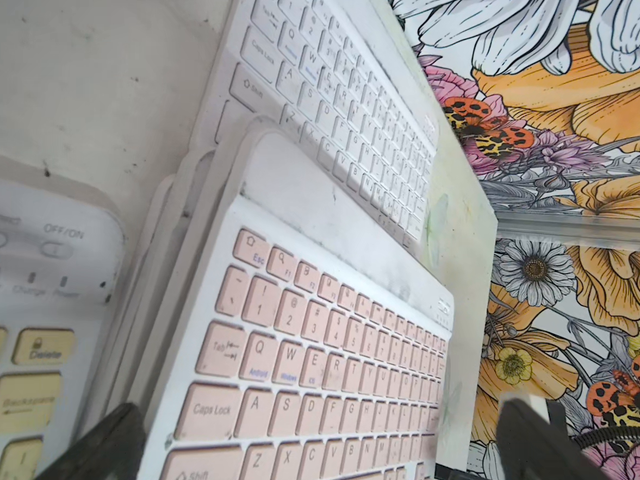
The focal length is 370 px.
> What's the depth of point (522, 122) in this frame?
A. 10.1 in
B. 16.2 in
B
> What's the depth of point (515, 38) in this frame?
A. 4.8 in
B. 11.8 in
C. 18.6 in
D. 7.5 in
B
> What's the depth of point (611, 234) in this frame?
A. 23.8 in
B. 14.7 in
A
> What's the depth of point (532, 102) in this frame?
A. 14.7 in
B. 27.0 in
A
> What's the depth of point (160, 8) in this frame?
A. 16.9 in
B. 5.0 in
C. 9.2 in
B
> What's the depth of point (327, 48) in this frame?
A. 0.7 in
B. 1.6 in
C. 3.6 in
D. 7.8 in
D
